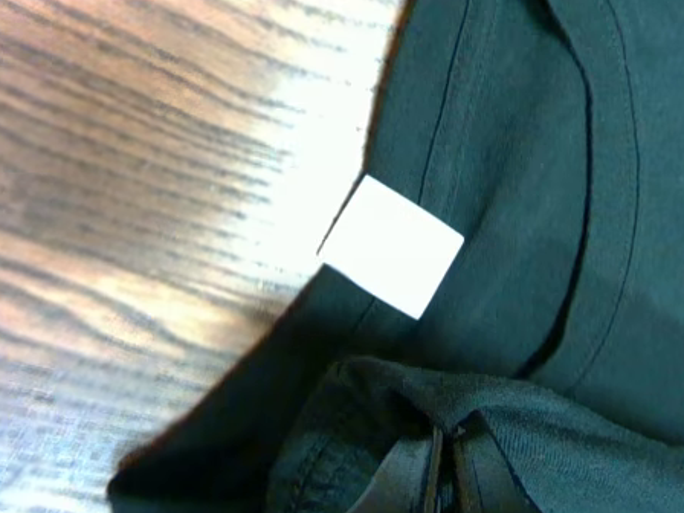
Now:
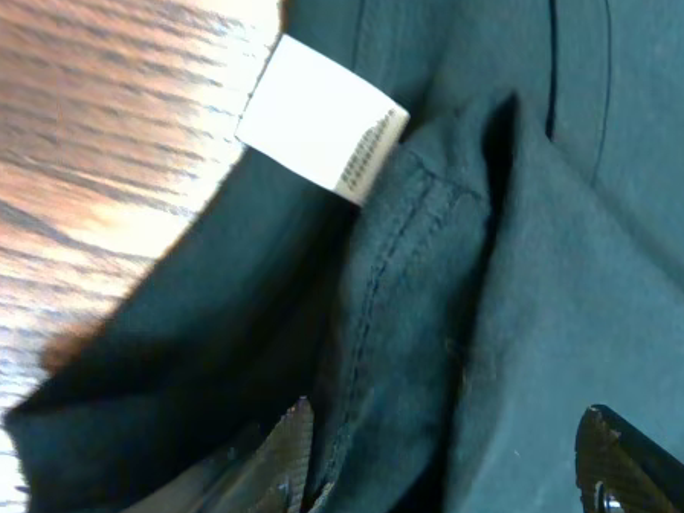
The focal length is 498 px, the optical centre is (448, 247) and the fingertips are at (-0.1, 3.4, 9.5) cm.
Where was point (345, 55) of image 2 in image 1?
[414, 190]
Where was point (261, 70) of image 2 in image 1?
[345, 200]
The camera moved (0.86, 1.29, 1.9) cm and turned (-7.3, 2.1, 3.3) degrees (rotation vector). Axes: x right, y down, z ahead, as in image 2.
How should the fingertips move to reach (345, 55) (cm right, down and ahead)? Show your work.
Match in image 1: (414, 190)
Lens distortion: small
With the camera's turn undone = (414, 190) rotated by (7.3, -2.1, -3.3) degrees = (389, 127)
Parallax in y = 127 − 55 = 72 px
Pixels from centre = 127 − 247 = -120 px
Depth = (focal length × move down − pixels from centre × move ahead) / parallax = (498 × 1.29 − (-120) × 1.9) / 72 = (642.42 − (-228)) / 72 = 870.42 / 72 = 12.1 cm
Right of the camera = (x − centre x) × depth / focal length = (345 − 448) × 12.1 / 498 = -2.5 cm
Down from the camera = (y − centre y) × depth / focal length = (55 − 247) × 12.1 / 498 = -4.7 cm
From the fingertips = (right, down, depth) − fingertips = (-2.5, -4.7, 12.1) − (-0.1, 3.4, 9.5) = (-2.4, -8.1, 2.6) cm
If I closed now, would that point be between the fingertips? no
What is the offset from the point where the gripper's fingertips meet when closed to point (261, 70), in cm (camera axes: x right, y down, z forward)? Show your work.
Match in image 1: (345, 200)
Lens distortion: small
With the camera's turn undone = (345, 200) rotated by (7.3, -2.1, -3.3) degrees = (319, 141)
Parallax in y = 141 − 70 = 71 px
Pixels from centre = 141 − 247 = -106 px
Depth = (focal length × move down − pixels from centre × move ahead) / parallax = (498 × 1.29 − (-106) × 1.9) / 71 = (642.42 − (-201.4)) / 71 = 843.82 / 71 = 11.9 cm
Right of the camera = (x − centre x) × depth / focal length = (261 − 448) × 11.9 / 498 = -4.5 cm
Down from the camera = (y − centre y) × depth / focal length = (70 − 247) × 11.9 / 498 = -4.2 cm
From the fingertips = (right, down, depth) − fingertips = (-4.5, -4.2, 11.9) − (-0.1, 3.4, 9.5) = (-4.4, -7.6, 2.4) cm
If I closed now, would that point be between the fingertips? no
